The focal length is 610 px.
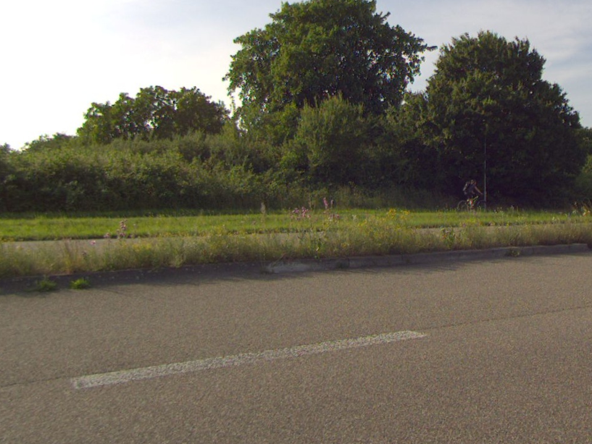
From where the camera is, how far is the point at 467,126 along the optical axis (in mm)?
34018

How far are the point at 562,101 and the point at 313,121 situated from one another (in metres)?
15.4

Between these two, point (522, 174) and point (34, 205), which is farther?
point (522, 174)

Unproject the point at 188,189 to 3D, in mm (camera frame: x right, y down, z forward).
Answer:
(-4761, -1436, 28056)

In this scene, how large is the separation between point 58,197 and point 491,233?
1955cm

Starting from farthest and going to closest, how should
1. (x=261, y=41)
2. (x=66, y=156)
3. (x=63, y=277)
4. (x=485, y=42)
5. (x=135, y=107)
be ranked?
(x=135, y=107) > (x=261, y=41) > (x=485, y=42) > (x=66, y=156) > (x=63, y=277)

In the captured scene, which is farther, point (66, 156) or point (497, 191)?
point (497, 191)

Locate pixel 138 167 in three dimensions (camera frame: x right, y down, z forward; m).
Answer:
(-6.86, -2.35, 27.57)

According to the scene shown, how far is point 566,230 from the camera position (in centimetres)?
1183

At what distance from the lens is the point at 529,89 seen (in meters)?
35.5

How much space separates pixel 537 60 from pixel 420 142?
8730mm

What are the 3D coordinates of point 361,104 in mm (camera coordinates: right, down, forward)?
(4744, -8117, 43081)

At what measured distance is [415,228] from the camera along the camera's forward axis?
35.3 feet

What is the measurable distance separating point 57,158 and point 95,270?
20.2 metres

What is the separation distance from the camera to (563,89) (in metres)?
35.1

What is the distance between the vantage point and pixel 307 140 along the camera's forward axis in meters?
33.8

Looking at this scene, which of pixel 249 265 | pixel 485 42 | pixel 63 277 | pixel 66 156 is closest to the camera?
pixel 63 277

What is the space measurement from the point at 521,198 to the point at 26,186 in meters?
27.4

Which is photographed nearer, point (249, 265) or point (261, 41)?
point (249, 265)

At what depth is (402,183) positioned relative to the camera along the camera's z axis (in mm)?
34568

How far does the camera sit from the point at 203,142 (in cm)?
3602

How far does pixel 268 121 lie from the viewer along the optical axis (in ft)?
131

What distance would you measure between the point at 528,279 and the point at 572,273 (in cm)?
95
